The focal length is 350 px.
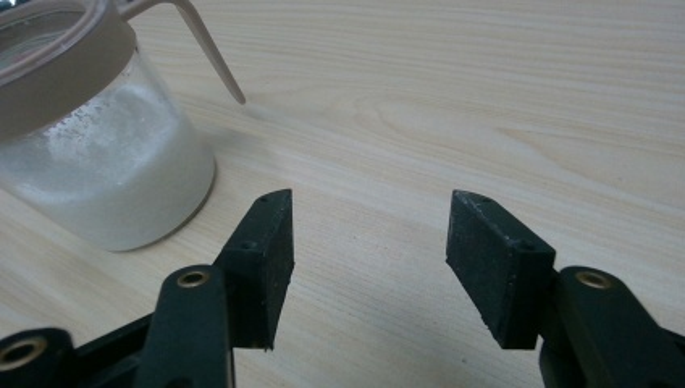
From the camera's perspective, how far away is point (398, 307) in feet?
0.454

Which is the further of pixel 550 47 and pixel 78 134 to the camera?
pixel 550 47

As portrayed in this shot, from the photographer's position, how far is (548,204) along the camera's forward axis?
15.5 centimetres

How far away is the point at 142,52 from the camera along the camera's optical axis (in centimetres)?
14.8

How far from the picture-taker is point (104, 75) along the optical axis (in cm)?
12.1

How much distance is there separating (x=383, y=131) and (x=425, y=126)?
0.023 meters

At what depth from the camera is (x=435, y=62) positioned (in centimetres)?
22.8

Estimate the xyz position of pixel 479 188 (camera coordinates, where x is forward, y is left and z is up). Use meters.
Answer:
(0.166, -0.065, 0.002)

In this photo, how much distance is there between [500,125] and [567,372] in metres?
0.148

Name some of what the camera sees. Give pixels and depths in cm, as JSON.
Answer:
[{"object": "jar", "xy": [99, 154], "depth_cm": 13.2}]

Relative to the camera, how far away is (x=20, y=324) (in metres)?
0.160

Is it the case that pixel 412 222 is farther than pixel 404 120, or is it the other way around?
pixel 404 120

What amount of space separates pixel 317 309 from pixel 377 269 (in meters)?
0.030

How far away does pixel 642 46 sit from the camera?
20.6cm

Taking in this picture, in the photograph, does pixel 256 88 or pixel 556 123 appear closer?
pixel 556 123

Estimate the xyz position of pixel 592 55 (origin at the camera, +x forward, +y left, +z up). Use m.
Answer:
(0.208, -0.150, 0.082)

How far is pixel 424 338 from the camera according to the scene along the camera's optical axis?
0.428ft

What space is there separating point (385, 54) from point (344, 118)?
6.7 cm
